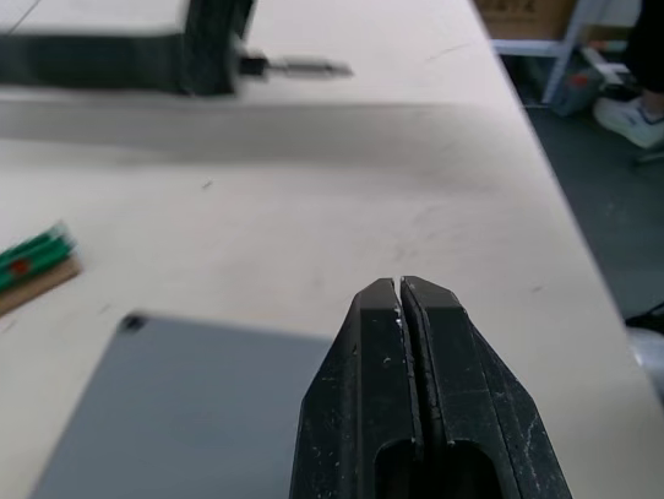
> Where along the depth axis is the spot at pixel (407, 391), counting from the camera? Reply in plain English.
The distance between the camera and the spot at pixel (407, 391) comes out to 6.3 centimetres.
> In this picture, how far from the camera is the spot at pixel (435, 347)? Reply in plain English.
The spot at pixel (435, 347) appears at a camera distance of 6.7 centimetres.
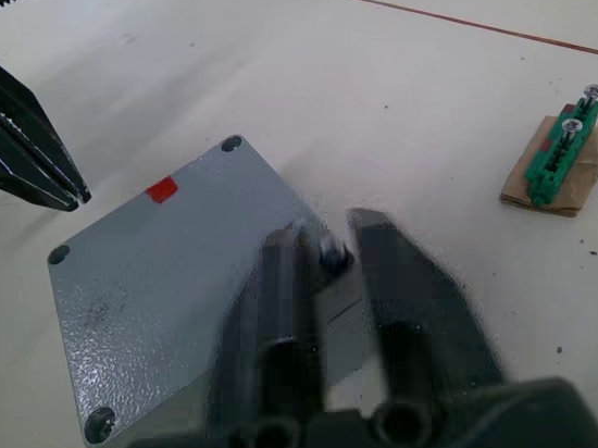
> Where along the depth axis is the spot at pixel (186, 314), counting from the camera? Reply in plain English.
The distance between the camera and the spot at pixel (186, 314) comes out to 10.9 centimetres.
> In this picture, how far from the camera is the spot at pixel (240, 65)? Reply in plain English.
The spot at pixel (240, 65) appears at a camera distance of 29.0 centimetres.
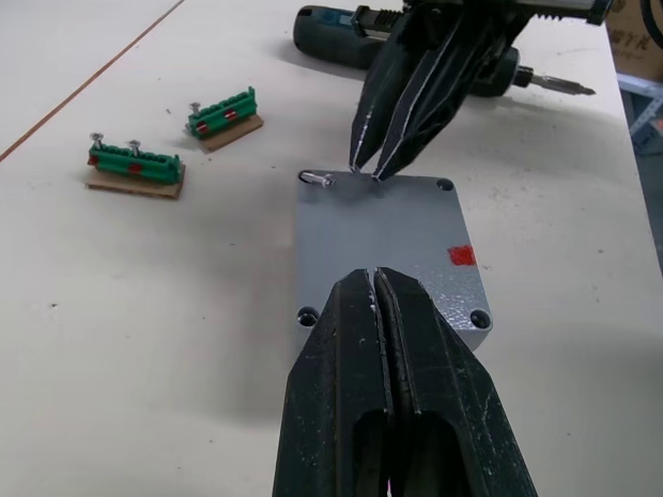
> Where along the depth axis is the spot at pixel (195, 436), counting from the camera? Reply in plain English.
The distance between the camera and the spot at pixel (195, 436) comes out to 17.1 centimetres.
> In this picture, how far from the camera is the spot at pixel (139, 39)? Reply in plain English.
The spot at pixel (139, 39) appears at a camera distance of 33.9 centimetres.
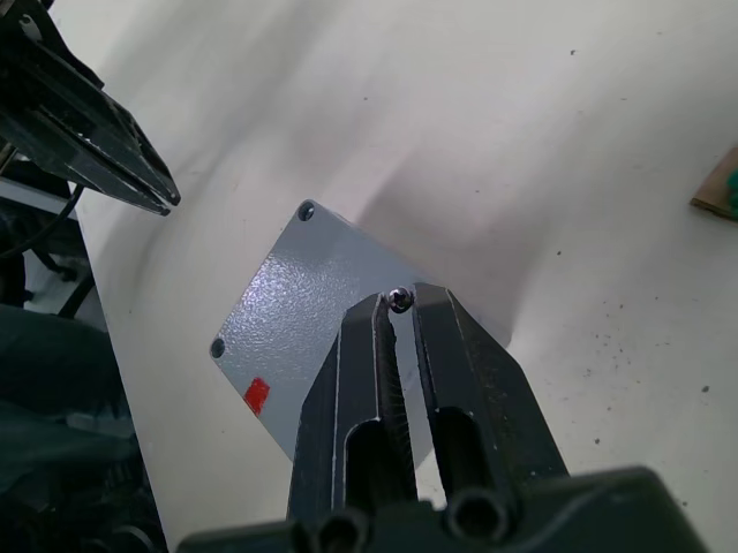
> Where along the depth axis is the spot at pixel (250, 181), counting from the camera? Reply in plain English.
The distance between the camera and the spot at pixel (250, 181) comes out to 27.3 centimetres.
> In this picture, how far from the camera is the spot at pixel (609, 423)? Reply in plain English.
The spot at pixel (609, 423) appears at a camera distance of 14.9 centimetres.
